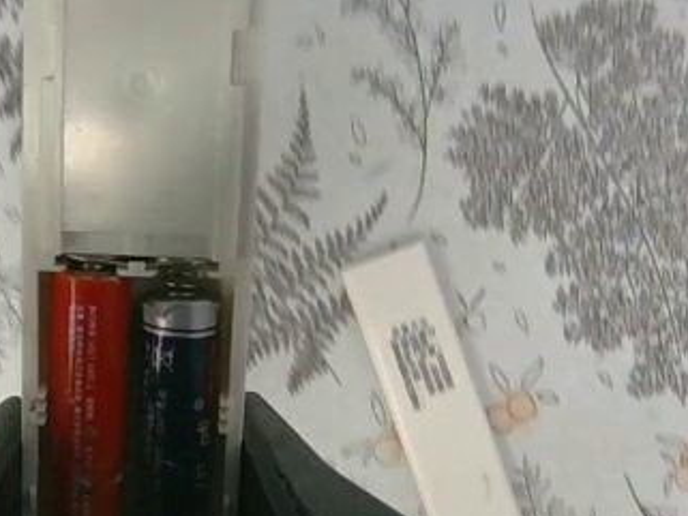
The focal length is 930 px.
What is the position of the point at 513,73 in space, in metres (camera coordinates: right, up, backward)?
(0.052, 0.059, -0.323)

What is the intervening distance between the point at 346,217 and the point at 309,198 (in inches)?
0.53

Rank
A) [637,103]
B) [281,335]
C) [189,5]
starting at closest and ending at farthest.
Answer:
[189,5] < [281,335] < [637,103]

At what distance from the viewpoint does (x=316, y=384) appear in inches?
12.21

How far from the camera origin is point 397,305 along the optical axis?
30.8 centimetres

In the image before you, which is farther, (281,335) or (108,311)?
(281,335)

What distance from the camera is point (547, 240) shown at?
324 millimetres

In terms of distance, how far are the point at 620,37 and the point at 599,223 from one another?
61 mm

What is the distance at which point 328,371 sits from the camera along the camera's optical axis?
1.020ft

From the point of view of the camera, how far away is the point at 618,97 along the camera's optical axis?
32.8 cm

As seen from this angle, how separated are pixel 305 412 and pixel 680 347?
123 millimetres

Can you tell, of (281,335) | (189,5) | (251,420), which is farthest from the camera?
(281,335)

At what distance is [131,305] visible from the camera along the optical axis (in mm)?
112

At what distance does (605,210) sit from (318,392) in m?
0.11

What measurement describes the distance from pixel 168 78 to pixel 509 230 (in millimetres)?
227

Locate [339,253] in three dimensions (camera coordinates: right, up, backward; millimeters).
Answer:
(-3, 1, -312)

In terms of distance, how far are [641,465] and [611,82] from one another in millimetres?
125

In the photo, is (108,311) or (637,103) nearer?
(108,311)

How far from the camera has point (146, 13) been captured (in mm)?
105

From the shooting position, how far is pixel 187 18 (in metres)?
0.11

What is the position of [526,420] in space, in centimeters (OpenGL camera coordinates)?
(5.7, -5.4, -32.1)

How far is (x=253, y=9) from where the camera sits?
0.351 ft
